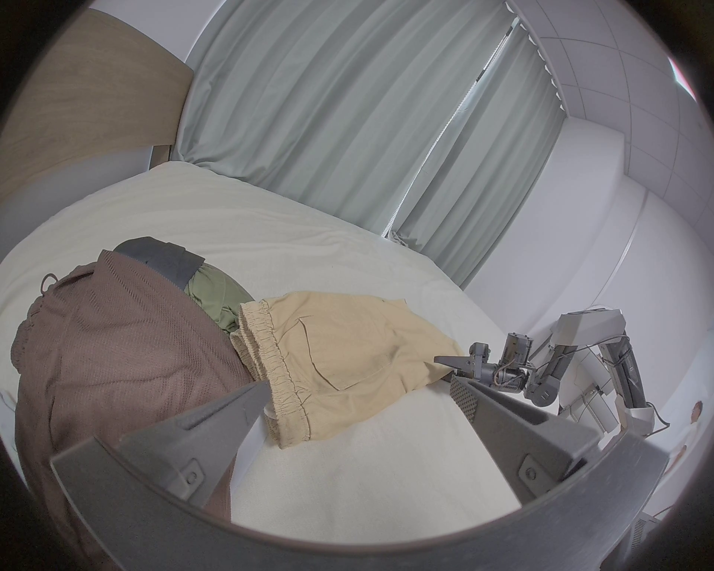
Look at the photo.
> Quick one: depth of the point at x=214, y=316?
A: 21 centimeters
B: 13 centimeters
A
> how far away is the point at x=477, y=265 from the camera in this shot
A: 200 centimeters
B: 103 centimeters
A
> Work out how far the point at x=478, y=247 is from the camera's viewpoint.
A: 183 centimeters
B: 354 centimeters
A
